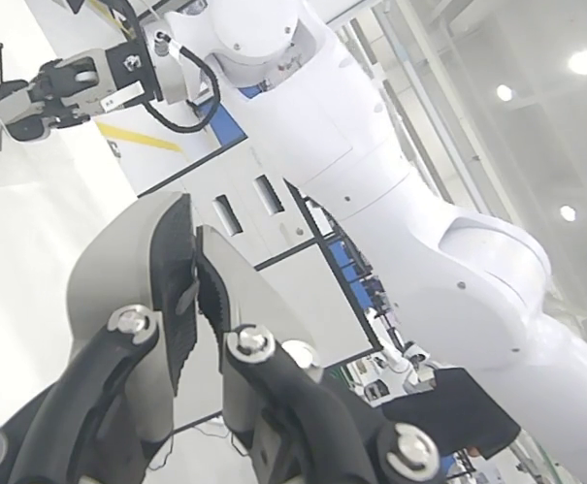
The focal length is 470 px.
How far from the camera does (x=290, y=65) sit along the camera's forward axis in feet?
1.287

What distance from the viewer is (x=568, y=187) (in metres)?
4.581

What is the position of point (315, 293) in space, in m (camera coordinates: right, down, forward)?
(0.055, 0.142, 1.268)

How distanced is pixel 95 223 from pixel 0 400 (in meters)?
0.282

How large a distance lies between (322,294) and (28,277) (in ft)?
3.215

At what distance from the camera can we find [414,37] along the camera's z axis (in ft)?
16.898

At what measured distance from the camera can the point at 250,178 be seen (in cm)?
124.8

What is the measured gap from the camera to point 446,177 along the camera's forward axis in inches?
222.66

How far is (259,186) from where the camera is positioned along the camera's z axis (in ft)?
4.107

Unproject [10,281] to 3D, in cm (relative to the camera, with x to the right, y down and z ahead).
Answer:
(-22.8, 3.4, 31.6)

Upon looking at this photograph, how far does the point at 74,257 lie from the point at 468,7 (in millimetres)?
5020

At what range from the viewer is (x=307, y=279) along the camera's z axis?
125.9 cm

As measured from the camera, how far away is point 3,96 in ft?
1.121

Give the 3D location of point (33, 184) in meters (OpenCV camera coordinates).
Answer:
(-0.269, -0.059, 0.409)

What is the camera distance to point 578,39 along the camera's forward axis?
3.721m
